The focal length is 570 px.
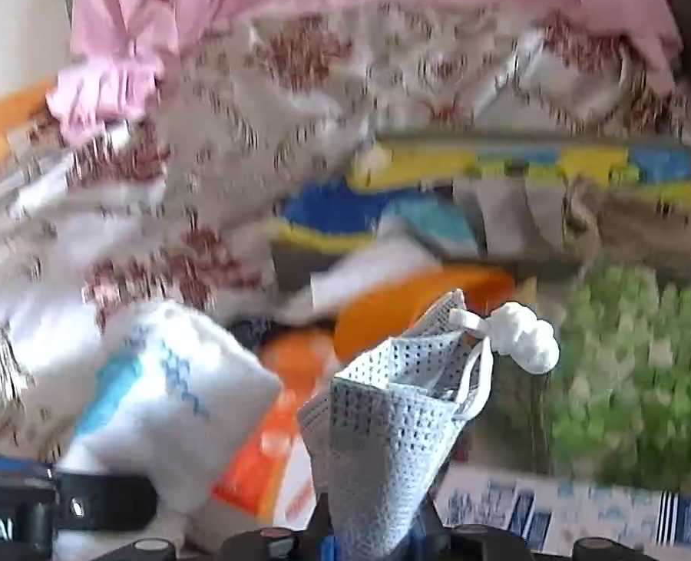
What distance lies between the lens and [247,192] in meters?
0.577

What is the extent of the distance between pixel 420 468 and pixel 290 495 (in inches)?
4.71

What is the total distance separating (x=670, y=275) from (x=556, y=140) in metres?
0.314

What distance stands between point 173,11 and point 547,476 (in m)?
1.046

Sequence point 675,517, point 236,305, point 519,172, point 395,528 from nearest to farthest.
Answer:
point 395,528 → point 675,517 → point 236,305 → point 519,172

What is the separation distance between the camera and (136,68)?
877mm

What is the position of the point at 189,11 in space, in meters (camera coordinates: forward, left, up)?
(0.968, 0.294, 0.518)

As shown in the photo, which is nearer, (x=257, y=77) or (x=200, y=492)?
(x=200, y=492)

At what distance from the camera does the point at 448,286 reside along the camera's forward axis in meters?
0.256

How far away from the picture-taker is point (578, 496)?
196 millimetres

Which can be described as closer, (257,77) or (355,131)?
(355,131)

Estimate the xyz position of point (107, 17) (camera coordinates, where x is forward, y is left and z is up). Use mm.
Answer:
(1049, 503, 576)

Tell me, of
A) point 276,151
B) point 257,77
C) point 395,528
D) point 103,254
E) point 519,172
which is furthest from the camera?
point 257,77

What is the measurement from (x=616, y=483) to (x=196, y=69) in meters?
0.778

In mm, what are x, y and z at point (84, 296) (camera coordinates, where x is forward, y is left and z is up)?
(363, 178, -6)

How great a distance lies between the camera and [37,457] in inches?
11.01

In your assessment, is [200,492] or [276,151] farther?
[276,151]

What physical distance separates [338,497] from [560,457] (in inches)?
5.46

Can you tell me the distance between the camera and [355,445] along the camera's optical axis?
0.344 ft

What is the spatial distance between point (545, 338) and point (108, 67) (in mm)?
962

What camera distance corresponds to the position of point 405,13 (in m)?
0.733

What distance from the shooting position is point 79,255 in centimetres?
44.9

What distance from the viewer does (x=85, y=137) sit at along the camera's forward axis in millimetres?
684
